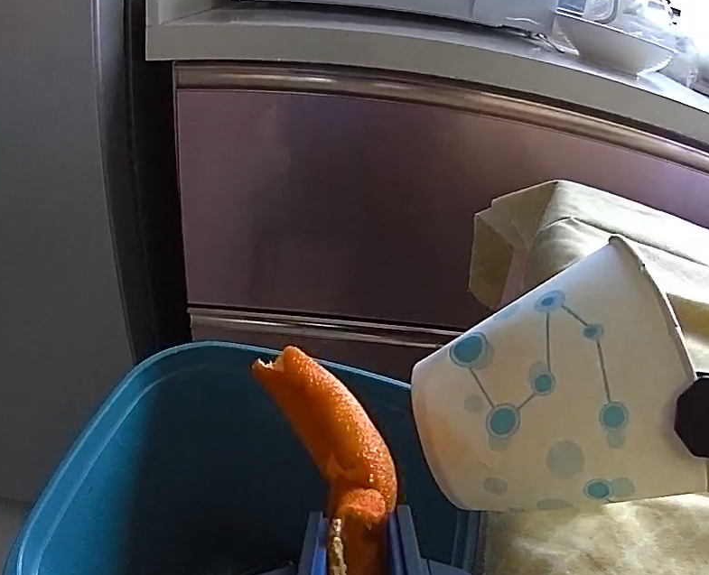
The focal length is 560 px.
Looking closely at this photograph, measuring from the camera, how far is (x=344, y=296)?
28.11 inches

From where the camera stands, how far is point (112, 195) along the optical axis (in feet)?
1.838

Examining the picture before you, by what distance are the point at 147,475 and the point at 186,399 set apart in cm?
4.9

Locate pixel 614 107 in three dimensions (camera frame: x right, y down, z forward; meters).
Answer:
(0.289, -0.214, 0.561)

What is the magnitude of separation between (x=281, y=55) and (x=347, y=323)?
1.167ft

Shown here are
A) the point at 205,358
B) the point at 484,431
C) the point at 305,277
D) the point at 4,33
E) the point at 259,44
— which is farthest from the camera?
the point at 305,277

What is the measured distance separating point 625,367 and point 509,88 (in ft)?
1.668

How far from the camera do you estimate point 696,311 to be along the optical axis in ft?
0.933

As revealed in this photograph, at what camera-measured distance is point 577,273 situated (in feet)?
0.493

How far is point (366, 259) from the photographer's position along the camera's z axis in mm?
683

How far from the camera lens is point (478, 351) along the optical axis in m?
0.156

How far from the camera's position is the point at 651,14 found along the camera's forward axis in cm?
95.6

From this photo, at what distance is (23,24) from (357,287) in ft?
1.641

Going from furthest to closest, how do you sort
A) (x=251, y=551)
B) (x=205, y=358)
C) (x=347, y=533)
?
(x=251, y=551) > (x=205, y=358) > (x=347, y=533)

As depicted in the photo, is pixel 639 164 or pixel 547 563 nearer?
pixel 547 563

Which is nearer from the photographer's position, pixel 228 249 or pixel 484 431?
pixel 484 431

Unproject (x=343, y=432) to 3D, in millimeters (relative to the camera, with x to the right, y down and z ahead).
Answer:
(-3, 36, 134)

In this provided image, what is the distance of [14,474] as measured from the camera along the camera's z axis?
2.579 ft

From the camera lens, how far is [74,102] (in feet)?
1.557

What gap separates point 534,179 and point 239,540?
0.495 meters

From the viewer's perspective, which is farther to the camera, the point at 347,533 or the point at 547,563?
the point at 547,563

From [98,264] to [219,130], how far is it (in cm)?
19.8

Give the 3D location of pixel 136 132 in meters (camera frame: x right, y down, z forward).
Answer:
(-0.243, -0.184, 0.585)
